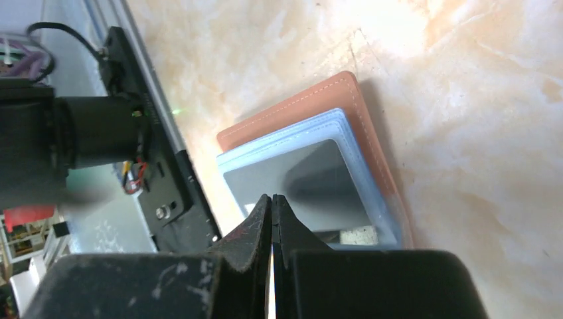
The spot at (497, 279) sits 11.2 cm from the camera.
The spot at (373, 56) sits 12.8 cm from the camera.
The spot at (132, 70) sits 26.9 cm from the camera.
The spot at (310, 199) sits 14.8 cm from the camera.
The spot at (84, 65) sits 37.5 cm from the camera.
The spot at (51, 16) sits 42.7 cm from the camera.
